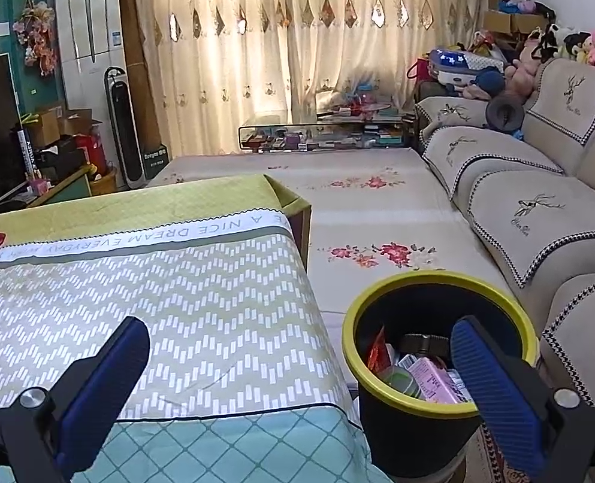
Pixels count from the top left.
In this picture, how far from the camera is point [389, 206] (meters)? A rough figure will do. Answer: 1.7 metres
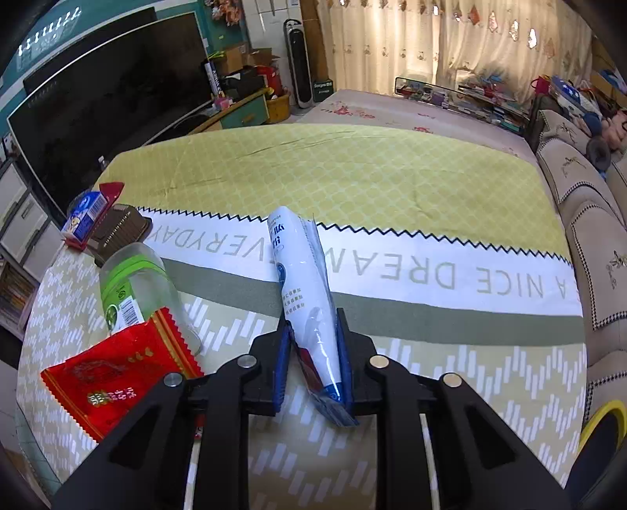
In this picture, how far from the camera is point [327, 316] (meters)? A rough figure will do. Answer: 0.1 metres
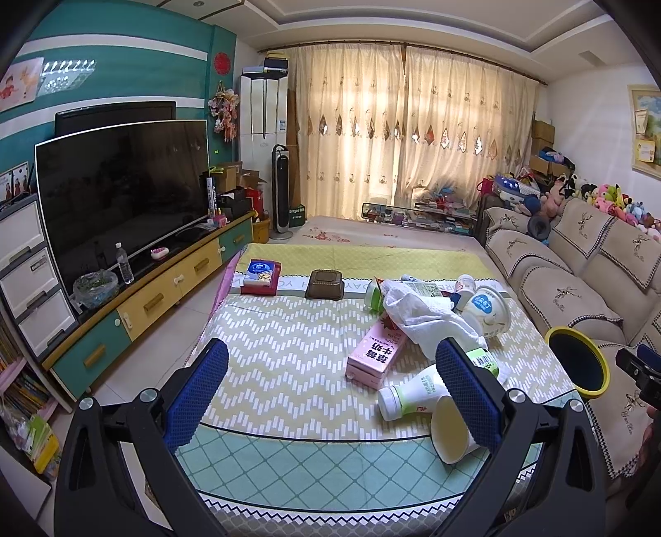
In this picture, how far from the camera is point [241, 303] (meters)? A rough figure will do. Answer: 0.4 metres
